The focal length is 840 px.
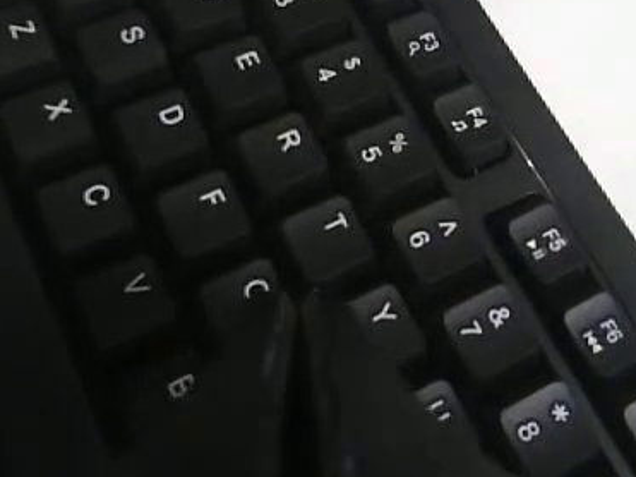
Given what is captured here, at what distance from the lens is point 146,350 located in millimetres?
149

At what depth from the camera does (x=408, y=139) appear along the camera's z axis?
16.7cm

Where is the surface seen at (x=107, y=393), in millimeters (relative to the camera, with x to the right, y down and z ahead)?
(-36, 26, 146)

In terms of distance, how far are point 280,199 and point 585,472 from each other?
7.2 centimetres

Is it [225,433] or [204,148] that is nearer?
[225,433]

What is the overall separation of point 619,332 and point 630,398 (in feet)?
0.039

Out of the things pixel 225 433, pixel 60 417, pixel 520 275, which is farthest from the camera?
pixel 520 275

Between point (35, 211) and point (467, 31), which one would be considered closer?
point (35, 211)

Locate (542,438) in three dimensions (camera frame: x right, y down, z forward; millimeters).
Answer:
(39, 34, 153)

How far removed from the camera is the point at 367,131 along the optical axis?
0.166 metres

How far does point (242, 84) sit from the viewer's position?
0.165 meters

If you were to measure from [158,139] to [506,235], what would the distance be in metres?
0.069

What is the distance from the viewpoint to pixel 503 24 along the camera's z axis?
20.5 cm

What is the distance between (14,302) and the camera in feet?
0.484

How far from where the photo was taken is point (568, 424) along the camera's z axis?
0.508 feet

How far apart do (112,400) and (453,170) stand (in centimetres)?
7.8

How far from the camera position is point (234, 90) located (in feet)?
0.540

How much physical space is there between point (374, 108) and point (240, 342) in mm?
82

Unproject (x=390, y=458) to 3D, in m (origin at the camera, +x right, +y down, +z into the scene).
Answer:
(0.006, 0.019, 0.076)

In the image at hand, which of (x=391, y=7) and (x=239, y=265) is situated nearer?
(x=239, y=265)

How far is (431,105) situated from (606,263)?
1.79 inches

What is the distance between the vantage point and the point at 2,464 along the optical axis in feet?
0.464

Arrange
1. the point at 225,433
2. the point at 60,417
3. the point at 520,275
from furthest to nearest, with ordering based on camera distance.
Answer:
the point at 520,275
the point at 60,417
the point at 225,433
